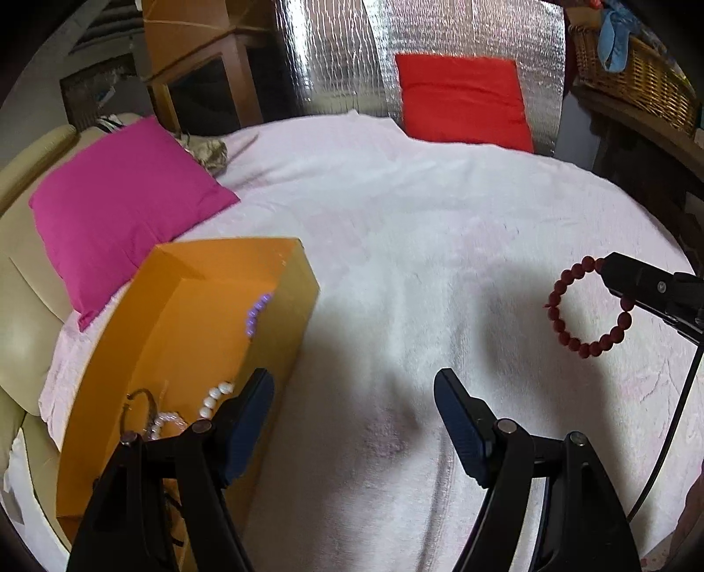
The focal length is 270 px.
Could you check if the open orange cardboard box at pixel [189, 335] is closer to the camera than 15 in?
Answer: Yes
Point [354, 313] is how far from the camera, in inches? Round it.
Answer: Around 9 in
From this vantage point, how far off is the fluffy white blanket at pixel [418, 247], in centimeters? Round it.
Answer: Around 28 cm
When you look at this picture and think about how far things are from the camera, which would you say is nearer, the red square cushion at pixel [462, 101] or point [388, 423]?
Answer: Point [388, 423]
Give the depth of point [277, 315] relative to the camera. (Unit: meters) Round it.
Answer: Around 0.17 m
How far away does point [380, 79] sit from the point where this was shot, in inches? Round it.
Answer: Around 28 in
